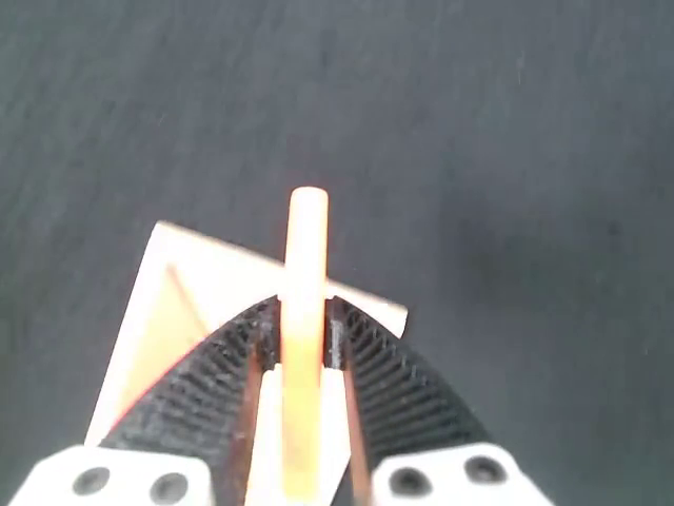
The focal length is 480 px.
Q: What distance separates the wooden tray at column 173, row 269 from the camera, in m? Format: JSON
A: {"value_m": 0.222}
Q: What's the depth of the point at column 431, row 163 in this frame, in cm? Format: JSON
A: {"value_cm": 22.3}
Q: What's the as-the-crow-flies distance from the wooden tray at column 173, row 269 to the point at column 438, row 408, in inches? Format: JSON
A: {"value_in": 6.4}
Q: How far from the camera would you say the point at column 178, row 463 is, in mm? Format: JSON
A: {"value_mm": 75}
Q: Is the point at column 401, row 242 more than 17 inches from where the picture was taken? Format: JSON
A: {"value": false}
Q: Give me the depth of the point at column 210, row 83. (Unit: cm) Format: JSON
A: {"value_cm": 21.3}
